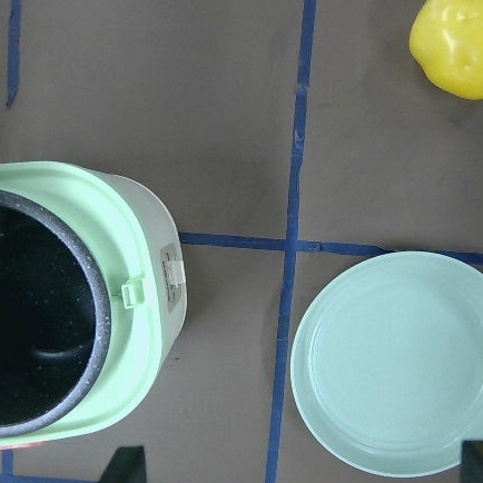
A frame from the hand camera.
[INFO] sideways move to the green plate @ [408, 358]: 118 mm right
[INFO] the green plate along-axis offset from the jaw tips: 295 mm
